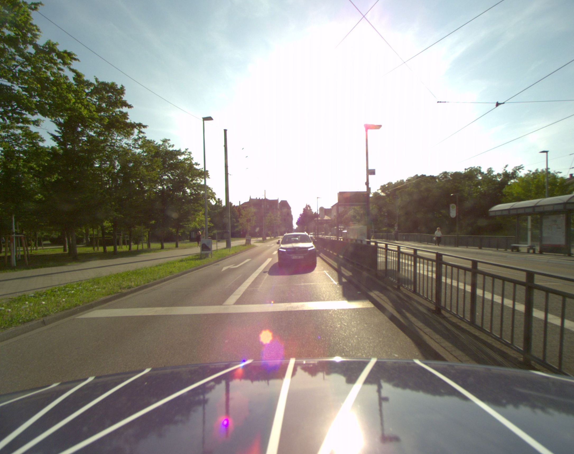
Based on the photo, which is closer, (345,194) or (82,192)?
(345,194)

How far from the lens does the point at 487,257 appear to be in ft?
44.1

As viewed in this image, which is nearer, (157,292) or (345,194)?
(157,292)

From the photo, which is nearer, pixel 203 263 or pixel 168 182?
pixel 203 263

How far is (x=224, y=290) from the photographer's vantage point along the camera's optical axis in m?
7.31

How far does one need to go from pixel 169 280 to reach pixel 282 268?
453cm

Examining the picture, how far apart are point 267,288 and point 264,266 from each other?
16.0 ft

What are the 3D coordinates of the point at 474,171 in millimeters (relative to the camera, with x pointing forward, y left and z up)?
(52120, -40907, 11995)

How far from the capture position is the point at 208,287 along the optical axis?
780cm

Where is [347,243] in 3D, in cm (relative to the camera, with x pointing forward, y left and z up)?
(1018, -260, -73)

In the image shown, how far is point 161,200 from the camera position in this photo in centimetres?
2227

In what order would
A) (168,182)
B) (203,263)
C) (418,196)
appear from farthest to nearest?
(418,196)
(168,182)
(203,263)

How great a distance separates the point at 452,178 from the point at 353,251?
125 feet

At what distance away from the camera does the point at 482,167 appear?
2151 inches

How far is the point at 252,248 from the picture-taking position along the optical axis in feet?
85.2

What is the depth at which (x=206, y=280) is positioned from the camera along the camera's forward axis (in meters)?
8.91

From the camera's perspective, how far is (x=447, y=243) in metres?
21.4

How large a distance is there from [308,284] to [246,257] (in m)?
10.2

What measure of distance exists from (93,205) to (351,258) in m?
15.2

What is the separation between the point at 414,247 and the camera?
71.3 feet

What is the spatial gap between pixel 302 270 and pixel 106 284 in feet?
22.8

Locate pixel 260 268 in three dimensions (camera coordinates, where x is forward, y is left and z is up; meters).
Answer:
(11.67, 1.27, -2.03)

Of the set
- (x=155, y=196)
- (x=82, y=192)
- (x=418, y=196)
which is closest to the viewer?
(x=82, y=192)
